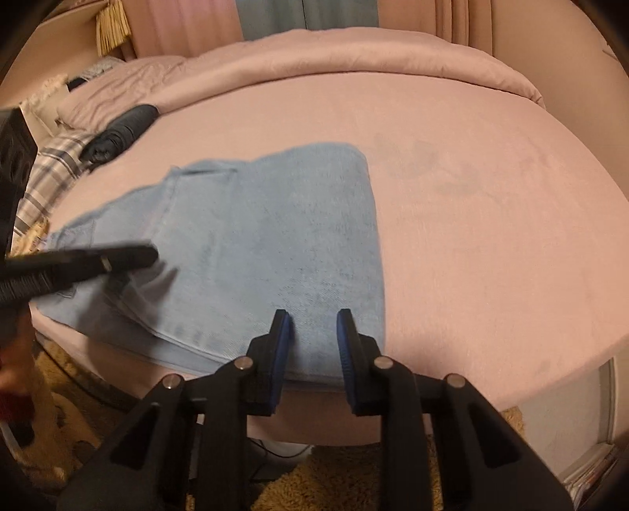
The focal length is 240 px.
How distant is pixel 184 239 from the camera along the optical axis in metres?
0.184

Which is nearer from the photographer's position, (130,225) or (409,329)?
(409,329)

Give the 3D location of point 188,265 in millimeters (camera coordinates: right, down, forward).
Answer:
(-97, 5, 167)

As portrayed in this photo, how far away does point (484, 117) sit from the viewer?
288 millimetres

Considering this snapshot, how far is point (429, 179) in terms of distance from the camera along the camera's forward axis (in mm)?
200

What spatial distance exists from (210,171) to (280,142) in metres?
0.100

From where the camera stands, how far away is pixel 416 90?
0.367 metres

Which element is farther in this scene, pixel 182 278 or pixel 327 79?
pixel 327 79

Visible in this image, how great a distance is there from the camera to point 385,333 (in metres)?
0.127

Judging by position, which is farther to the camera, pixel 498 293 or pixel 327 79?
pixel 327 79

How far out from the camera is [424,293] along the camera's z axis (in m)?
0.140

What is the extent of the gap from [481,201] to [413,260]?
10.3cm

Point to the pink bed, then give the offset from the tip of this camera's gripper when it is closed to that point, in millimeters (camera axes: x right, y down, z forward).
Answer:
[491,236], offset (141, -54, 27)

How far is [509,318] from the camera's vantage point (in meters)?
0.120

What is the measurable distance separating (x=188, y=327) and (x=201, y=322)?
11 mm

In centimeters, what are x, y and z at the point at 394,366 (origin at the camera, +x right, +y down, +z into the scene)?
(2.8, 3.8, 7.6)

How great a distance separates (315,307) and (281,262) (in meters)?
0.039

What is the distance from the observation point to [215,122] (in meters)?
0.384
